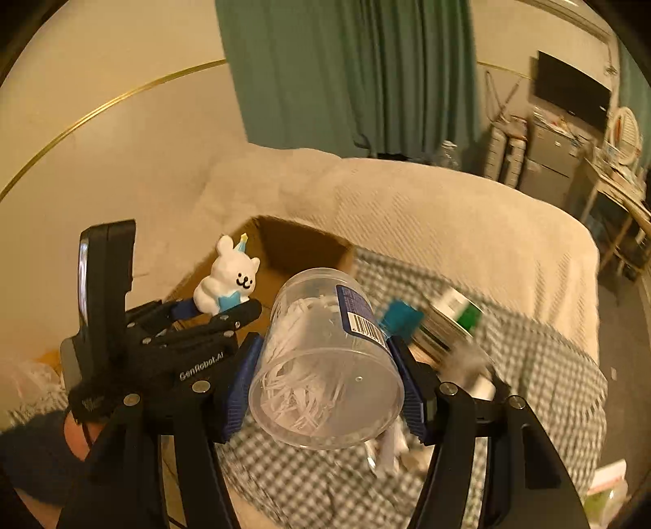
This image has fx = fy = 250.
Measured from the camera, the box at (301, 243) is 470 mm away.
Pixel (276, 138) lies at roughly 1250 mm from the camera.
Seen from the camera, pixel (144, 130) lies at a depth of 624 mm.
In this image, the depth of pixel (219, 387) is roughly 76 mm.
Measured from the camera, pixel (354, 399) is 90 mm away.
The distance separating pixel (320, 458) and pixel (353, 209) is roughly 542 mm.
Of pixel (289, 126) and pixel (353, 209), the one farther from the camera is pixel (289, 126).
The picture puts pixel (320, 458) at a depth of 301 mm.
